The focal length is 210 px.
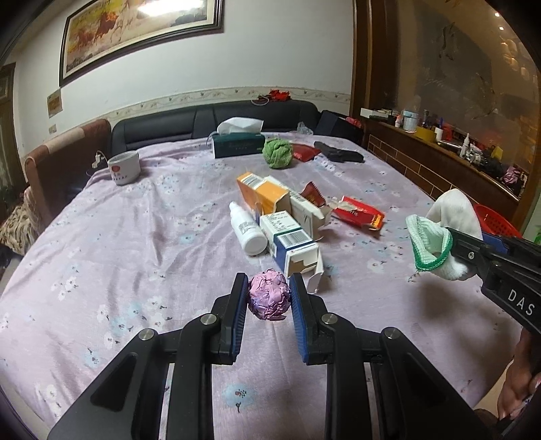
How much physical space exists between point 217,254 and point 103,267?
0.162 meters

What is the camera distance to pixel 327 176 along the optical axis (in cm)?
44.7

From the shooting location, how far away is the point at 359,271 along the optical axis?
0.224 metres

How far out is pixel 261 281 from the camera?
10.9cm

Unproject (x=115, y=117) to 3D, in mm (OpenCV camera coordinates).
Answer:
(-1486, -1037, 1397)

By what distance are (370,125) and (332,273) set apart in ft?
4.444

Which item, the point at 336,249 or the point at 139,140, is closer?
the point at 336,249

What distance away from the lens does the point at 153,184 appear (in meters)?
0.398

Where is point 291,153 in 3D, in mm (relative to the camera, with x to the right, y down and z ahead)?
(52, -172, 475)

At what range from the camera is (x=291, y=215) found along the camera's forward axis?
0.274 m

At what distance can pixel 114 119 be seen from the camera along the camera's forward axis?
1.405 m

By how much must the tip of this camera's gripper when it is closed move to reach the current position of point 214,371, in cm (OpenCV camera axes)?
(-4.3, 8.1, 0.1)

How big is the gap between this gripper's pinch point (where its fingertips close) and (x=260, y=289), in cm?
2.5

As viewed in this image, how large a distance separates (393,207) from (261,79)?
168.1 centimetres

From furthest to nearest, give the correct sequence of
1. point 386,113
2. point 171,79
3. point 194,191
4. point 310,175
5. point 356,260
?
point 171,79, point 386,113, point 310,175, point 194,191, point 356,260

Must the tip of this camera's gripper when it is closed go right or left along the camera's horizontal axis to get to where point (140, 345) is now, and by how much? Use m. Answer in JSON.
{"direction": "left", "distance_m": 0.046}

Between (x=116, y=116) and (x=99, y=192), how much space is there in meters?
1.758

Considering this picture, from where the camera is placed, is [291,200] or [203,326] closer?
[203,326]

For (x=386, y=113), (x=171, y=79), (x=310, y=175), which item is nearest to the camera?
(x=310, y=175)

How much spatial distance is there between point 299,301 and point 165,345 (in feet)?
0.200

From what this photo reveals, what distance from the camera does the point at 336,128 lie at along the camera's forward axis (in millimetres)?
1265

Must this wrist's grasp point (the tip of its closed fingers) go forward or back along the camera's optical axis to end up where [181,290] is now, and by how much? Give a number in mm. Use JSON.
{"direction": "forward", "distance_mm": 65}

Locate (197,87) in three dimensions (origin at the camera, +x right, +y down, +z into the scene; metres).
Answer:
(-0.620, -1.184, 1.430)

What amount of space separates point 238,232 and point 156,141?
5.189 ft

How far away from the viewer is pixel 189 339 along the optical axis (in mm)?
63

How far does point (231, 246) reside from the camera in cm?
25.5

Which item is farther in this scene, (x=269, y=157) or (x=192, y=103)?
(x=192, y=103)
